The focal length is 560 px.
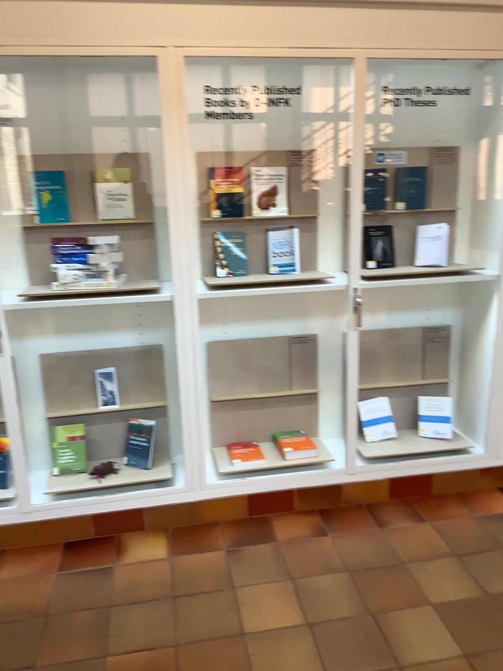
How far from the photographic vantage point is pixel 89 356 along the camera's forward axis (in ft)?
9.41

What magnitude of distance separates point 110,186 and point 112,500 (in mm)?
1497

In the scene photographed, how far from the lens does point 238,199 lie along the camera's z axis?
9.00ft

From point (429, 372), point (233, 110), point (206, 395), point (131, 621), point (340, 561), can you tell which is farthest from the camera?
point (429, 372)

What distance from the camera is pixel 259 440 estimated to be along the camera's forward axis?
10.1 ft

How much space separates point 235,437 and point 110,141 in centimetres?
165

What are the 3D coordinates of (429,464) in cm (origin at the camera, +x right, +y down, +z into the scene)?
(95, 72, 295)

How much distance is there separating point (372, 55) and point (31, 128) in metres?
1.55

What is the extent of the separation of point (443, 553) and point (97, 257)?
2.03m

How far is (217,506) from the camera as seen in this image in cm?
277

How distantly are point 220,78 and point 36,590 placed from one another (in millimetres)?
2411

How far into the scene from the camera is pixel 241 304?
294cm

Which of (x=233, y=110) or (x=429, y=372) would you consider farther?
(x=429, y=372)

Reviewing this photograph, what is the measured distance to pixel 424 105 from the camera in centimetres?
285

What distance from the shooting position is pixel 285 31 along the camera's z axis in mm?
2295

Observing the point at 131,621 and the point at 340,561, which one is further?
the point at 340,561

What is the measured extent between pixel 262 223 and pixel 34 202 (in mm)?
1088

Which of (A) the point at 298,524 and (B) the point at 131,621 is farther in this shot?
(A) the point at 298,524

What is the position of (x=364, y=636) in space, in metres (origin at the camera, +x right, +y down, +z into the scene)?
(0.41, 1.12, 2.02)

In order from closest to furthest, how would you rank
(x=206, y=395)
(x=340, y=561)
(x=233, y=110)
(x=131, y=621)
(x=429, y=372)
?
(x=131, y=621)
(x=340, y=561)
(x=233, y=110)
(x=206, y=395)
(x=429, y=372)

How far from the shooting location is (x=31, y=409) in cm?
285

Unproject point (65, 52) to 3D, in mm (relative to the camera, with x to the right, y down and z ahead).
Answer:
(-714, -1063, 2150)

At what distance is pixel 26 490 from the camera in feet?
8.71
